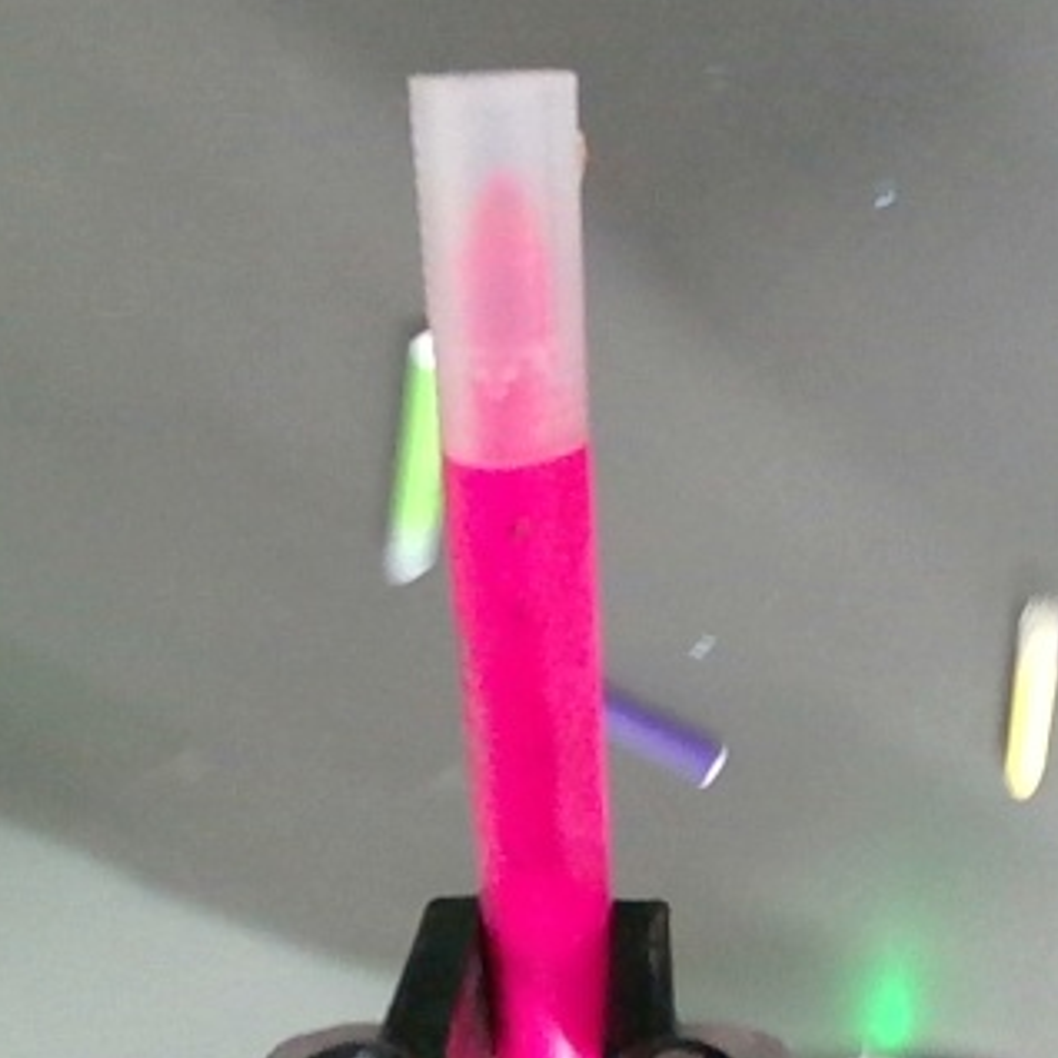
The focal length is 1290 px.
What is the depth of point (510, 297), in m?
0.122
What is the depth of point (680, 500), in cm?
46.4
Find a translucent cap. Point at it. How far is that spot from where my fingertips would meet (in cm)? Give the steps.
Where the fingertips would meet: pixel (551, 1030), depth ≈ 16.4 cm
Translucent cap: pixel (500, 161), depth ≈ 11.7 cm
Forward = object depth - fingertip depth = 11.7 - 16.4 = -4.7 cm
Right of the fingertips ≈ -0.2 cm
Down from the fingertips ≈ -9.7 cm
Straight-line distance = √(forward² + right² + down²) = √((-4.7)² + (-0.2)² + (-9.7)²) = 10.8 cm
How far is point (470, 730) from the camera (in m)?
0.144
